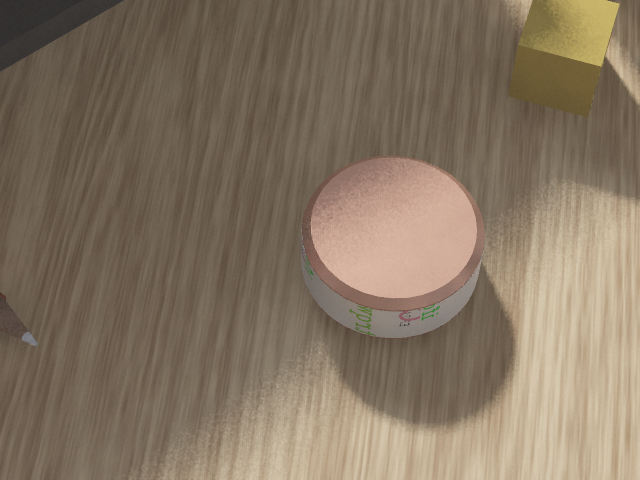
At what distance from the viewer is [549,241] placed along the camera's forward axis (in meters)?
0.80

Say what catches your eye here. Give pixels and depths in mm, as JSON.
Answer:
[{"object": "can", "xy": [391, 246], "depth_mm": 757}]

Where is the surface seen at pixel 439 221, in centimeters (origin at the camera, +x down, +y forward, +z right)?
(-0.9, 76.5, 5.5)

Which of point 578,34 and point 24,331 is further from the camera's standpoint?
point 578,34

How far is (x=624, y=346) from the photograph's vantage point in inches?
30.39

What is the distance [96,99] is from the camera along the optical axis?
0.84 metres

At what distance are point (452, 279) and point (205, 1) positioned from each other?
8.97 inches

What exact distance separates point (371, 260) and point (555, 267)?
99 mm

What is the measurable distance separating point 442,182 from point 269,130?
10.5 cm

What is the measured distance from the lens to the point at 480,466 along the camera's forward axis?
0.74 m

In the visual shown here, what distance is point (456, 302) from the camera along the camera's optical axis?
29.97 inches

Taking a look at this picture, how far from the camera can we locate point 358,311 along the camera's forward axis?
75.1 centimetres

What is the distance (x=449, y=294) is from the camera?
0.75 meters

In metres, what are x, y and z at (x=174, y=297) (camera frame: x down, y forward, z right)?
(0.027, 0.781, -0.069)

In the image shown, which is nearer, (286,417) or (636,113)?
(286,417)

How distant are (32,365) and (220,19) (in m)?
0.22

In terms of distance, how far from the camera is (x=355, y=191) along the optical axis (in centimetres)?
77.3
